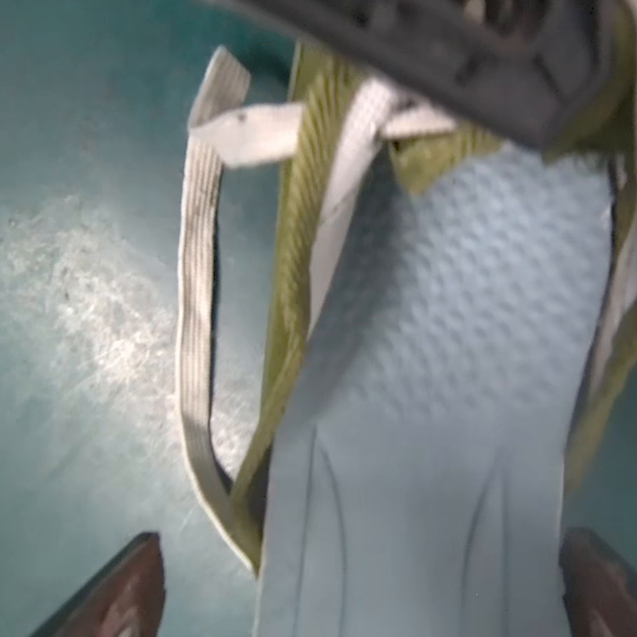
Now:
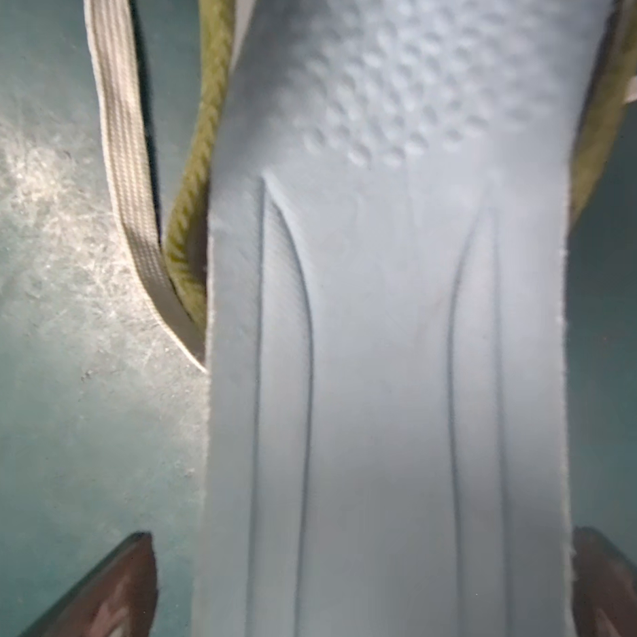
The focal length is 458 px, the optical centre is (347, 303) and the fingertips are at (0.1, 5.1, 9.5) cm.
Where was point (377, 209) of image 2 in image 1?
[407, 454]
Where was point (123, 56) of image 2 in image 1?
[202, 277]
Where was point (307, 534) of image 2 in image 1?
out of view
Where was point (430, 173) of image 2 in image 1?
[450, 431]
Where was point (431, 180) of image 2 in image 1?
[451, 437]
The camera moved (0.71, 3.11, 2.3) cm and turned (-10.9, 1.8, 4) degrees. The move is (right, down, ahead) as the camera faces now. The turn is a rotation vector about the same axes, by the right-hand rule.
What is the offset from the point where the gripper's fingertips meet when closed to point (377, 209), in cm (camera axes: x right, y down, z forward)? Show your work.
Match in image 1: (407, 454)
Lens distortion: small, but non-square pixels can throw off triangulation
Estimated depth ≈ 7.8 cm
Right of the camera = (x - centre x) · depth / focal length = (377 - 347) · 7.8 / 458 = 0.5 cm
Down from the camera = (y - centre y) · depth / focal length = (209 - 303) · 7.8 / 458 = -1.6 cm
From the fingertips = (right, down, depth) - fingertips = (0.5, -1.6, 7.8) - (0.1, 5.1, 9.5) = (0.4, -6.7, -1.7) cm
Between the fingers? no
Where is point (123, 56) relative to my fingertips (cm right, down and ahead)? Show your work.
Match in image 1: (202, 277)
Lens distortion: small, but non-square pixels can throw off triangulation
Estimated depth ≈ 13.2 cm
Right of the camera ≈ -6.5 cm
Down from the camera ≈ -6.7 cm
From the fingertips = (right, down, depth) - fingertips = (-6.5, -6.7, 13.2) - (0.1, 5.1, 9.5) = (-6.6, -11.8, 3.7) cm
Between the fingers? no
